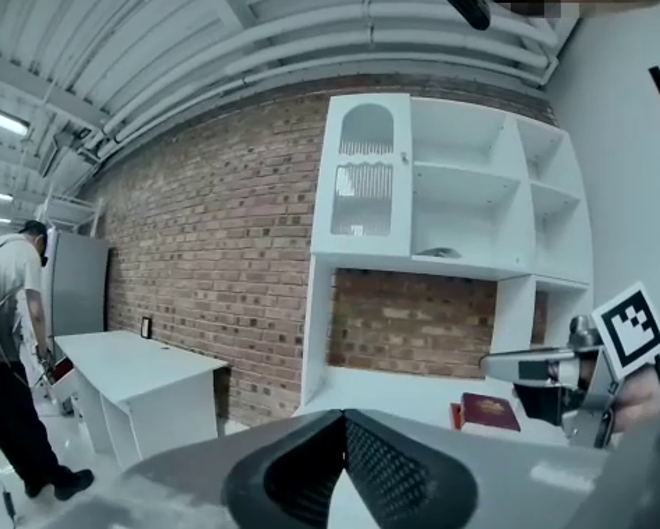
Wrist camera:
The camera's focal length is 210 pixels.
How far are the surface at column 430, row 373 and the surface at column 229, row 351 from each other (mm)? Tell me briefly.

Looks like 1017 millimetres.

How far are the surface at column 422, row 242 and the surface at column 183, row 239 from each other (mm)? Tell me briefly.

Looks like 1368 millimetres.

How far are the surface at column 281, row 151 and the surface at column 496, row 324 from each other (mm)? Tell me briefly.

Looks like 1342 millimetres.

The surface at column 422, row 242 is how far from the camera (mm)? Tell me briefly.

Its depth is about 819 millimetres.

For my depth test, please say which of the surface at column 183, row 239 and the surface at column 229, row 351 is the farther object. Tell me briefly.

My answer is the surface at column 183, row 239.

Find the depth of the surface at column 281, row 151. (in mm) Tell me briefly.

The depth is 1136 millimetres.

